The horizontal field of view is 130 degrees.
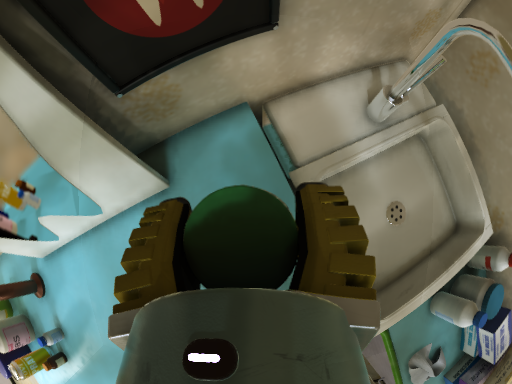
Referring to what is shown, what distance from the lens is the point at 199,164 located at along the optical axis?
1.110 feet

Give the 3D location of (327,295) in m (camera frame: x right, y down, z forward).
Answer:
(0.020, 0.028, 0.055)

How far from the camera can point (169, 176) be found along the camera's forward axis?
337mm

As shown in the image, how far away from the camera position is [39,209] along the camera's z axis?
20.4 centimetres

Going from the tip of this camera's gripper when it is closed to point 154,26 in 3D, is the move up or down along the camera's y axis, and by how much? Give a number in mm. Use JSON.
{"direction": "up", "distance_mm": 159}

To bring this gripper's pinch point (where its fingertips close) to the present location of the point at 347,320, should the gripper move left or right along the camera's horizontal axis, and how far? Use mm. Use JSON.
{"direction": "right", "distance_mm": 29}

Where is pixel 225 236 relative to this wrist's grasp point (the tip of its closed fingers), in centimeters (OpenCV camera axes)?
(-0.6, 0.0, -3.0)

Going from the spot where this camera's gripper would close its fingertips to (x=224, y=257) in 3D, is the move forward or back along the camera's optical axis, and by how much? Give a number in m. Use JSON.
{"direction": "back", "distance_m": 0.031}

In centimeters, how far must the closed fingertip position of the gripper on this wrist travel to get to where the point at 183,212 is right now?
3.2

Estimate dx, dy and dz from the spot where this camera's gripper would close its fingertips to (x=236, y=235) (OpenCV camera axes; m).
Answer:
(-0.001, 0.000, -0.030)

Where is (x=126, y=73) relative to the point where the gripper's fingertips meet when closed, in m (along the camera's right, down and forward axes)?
(-0.122, -0.135, 0.060)

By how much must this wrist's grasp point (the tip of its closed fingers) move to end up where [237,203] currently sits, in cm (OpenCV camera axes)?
(-0.1, -1.3, -2.8)

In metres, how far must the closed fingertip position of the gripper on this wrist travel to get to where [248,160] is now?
0.229

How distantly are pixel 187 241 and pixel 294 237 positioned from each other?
4.3cm

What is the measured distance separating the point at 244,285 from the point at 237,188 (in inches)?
1.53

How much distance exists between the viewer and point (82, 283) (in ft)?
1.037

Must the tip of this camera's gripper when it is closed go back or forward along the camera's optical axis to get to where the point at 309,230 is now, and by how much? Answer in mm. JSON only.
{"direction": "back", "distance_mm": 33}

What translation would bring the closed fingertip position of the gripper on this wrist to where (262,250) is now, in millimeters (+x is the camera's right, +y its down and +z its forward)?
(9, 5, -31)

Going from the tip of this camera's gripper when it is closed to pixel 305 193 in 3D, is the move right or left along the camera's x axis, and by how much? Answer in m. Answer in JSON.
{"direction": "right", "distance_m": 0.030}

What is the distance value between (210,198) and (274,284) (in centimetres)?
4.3
